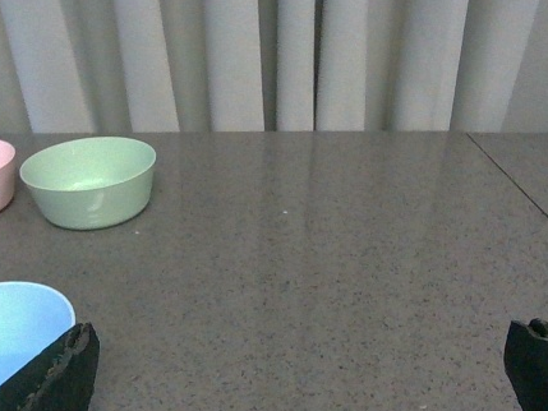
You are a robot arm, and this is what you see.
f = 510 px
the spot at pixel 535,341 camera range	93 mm
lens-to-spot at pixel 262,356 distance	307 mm
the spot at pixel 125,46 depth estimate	600 mm
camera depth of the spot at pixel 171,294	359 mm
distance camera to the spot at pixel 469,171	553 mm
